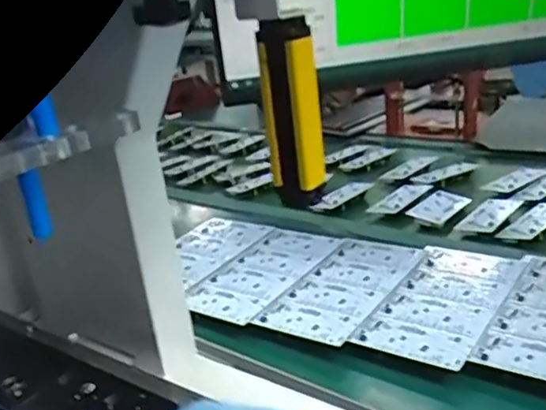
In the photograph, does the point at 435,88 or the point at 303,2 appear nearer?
the point at 303,2

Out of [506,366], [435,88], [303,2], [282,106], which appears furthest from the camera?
[435,88]

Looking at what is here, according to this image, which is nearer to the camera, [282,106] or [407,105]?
[282,106]

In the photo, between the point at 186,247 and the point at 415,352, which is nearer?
the point at 415,352

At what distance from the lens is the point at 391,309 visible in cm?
62.0

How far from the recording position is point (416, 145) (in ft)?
3.552

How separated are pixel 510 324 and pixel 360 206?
0.326 meters

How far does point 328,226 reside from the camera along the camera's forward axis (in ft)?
2.692

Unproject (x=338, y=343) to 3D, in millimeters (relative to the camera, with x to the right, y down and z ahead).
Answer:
(64, 135, 581)

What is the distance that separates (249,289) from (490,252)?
0.292 meters

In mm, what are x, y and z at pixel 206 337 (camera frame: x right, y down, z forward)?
(-71, 142, 636)

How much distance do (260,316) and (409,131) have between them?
57.2 centimetres

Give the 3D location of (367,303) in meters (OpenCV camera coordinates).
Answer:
(0.100, 0.105, 0.628)

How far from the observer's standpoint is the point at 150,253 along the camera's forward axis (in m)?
0.521

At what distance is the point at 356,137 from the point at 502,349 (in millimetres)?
610

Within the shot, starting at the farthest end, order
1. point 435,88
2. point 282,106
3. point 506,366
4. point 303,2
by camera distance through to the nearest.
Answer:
point 435,88 > point 506,366 > point 303,2 > point 282,106

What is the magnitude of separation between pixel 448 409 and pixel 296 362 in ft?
0.498

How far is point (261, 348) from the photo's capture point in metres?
0.616

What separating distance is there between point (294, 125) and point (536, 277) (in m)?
0.426

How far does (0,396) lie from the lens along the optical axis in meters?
0.393

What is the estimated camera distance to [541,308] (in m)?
0.613

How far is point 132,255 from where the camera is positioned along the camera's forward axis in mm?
513

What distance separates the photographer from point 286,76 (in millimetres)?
346
